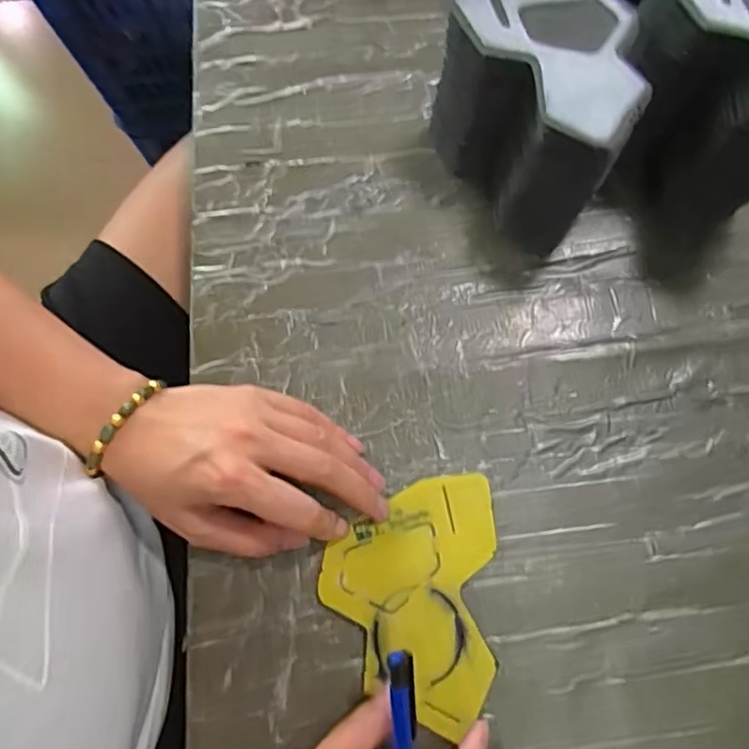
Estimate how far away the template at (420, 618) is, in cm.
33.4
